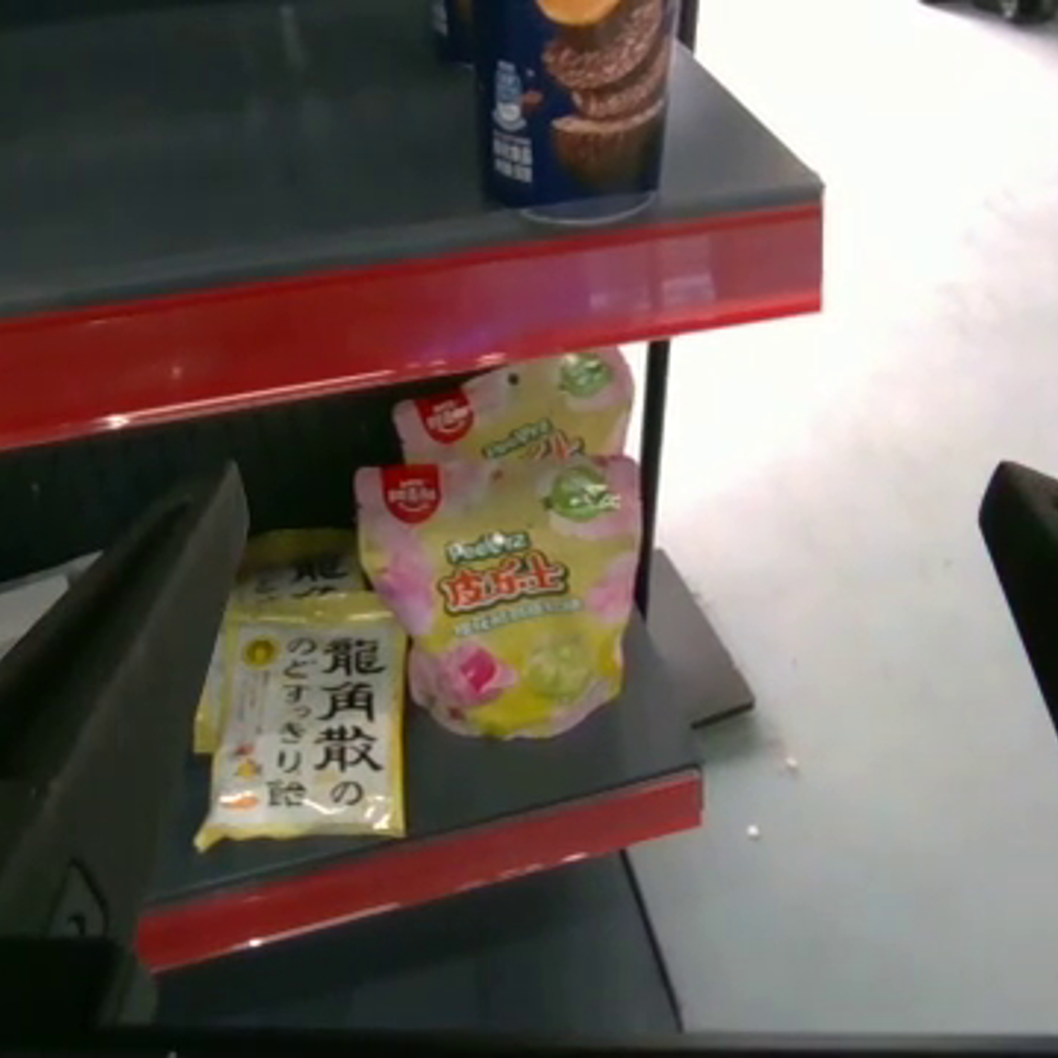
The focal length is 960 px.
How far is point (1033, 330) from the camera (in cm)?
183.6
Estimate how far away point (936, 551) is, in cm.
147.2
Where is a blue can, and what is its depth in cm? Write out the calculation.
Pixel: (568, 104)
Edge pixels: (483, 110), (665, 110)
Span in pixels = 665 - 483 = 182 px
Actual span: about 6.1 cm
Distance = focal length * actual span / span in pixels = 960 * 6.1 / 182 = 32.2 cm
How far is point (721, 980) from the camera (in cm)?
105.2
